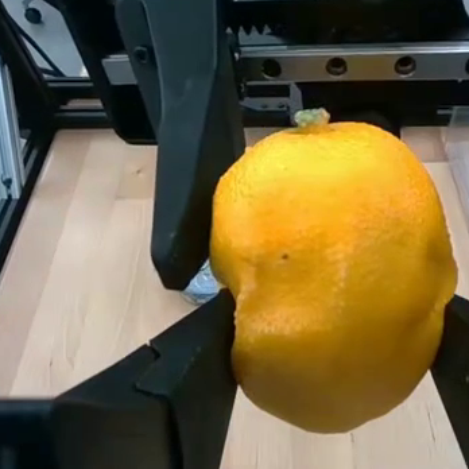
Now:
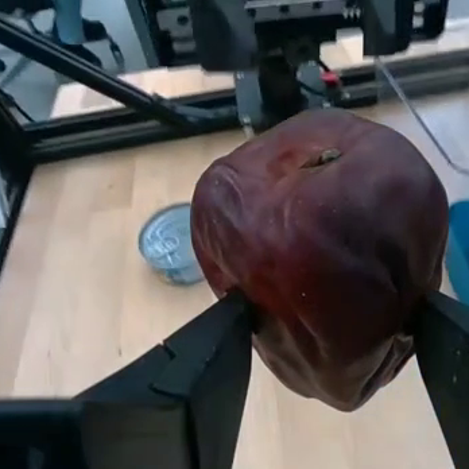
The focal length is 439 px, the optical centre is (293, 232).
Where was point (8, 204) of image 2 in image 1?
[25, 171]
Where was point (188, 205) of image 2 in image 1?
hidden
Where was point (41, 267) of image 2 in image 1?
[52, 254]
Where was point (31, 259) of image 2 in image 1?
[43, 243]
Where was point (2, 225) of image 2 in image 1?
[15, 196]
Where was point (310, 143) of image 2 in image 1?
moved
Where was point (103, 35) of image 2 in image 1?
out of view
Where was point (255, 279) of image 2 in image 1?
moved
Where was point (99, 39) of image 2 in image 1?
out of view
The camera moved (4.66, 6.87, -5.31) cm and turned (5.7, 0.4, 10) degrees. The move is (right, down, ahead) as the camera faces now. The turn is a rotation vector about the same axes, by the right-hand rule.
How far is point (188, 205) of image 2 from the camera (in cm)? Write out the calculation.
Match in image 1: hidden, so can't triangulate
Depth by eye ≈ 46.8 cm
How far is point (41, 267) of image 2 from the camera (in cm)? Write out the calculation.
Match in image 1: (52, 254)
Lens distortion: small
With the camera's turn undone = (52, 254) rotated by (-5.7, -0.4, -10) degrees = (56, 341)
Disparity in y = 341 − 267 = 74 px
Pixels from centre = 341 − 232 = 109 px
Depth = (focal length × move down − pixels from centre × move ahead) ÷ disparity = (439 × 6.87 − 109 × (-5.31)) ÷ 74 = (3015.93 − (-578.79)) ÷ 74 = 3594.72 ÷ 74 = 48.6 cm
